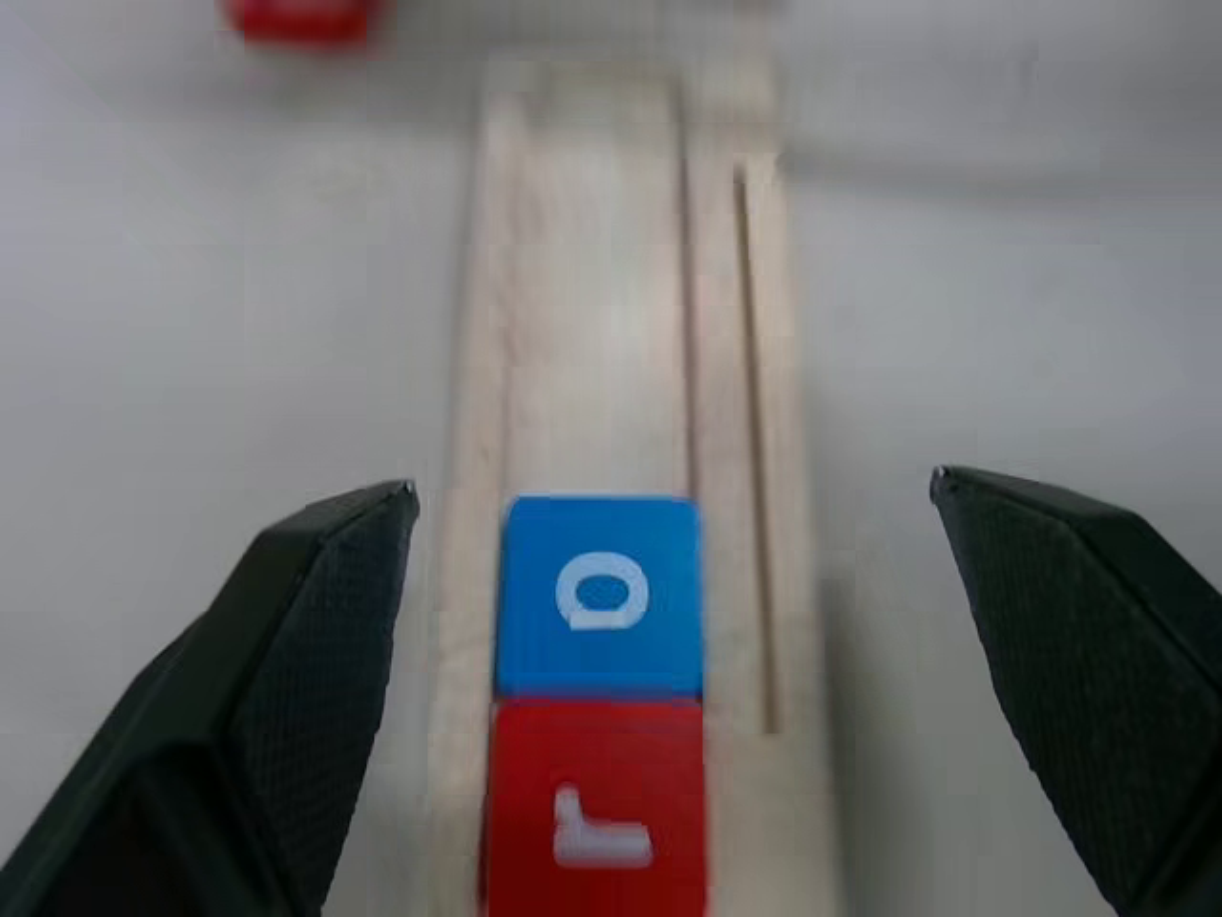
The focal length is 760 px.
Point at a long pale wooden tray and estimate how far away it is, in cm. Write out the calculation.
Pixel: (631, 363)
Edge pixels: (449, 490), (806, 490)
Size in pixels = 806 - 449 = 357 px
Real size ~ 6.3 cm
Depth = focal length * real size / size in pixels = 760 * 6.3 / 357 = 13.4 cm
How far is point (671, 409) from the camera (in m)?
0.14
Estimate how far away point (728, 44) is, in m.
0.17
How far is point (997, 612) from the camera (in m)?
0.09
